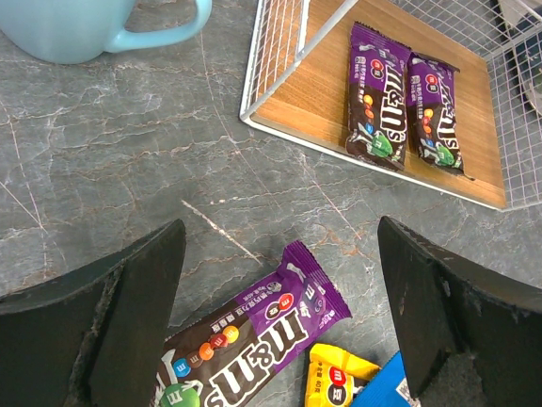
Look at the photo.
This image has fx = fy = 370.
If a tool sits on the right side of the light blue mug in the camera's view and pushes it sideways, will the light blue mug move away from the gripper? yes
If the light blue mug swapped spots with whatever lies at the centre of the frame, would the light blue mug head left or right? right
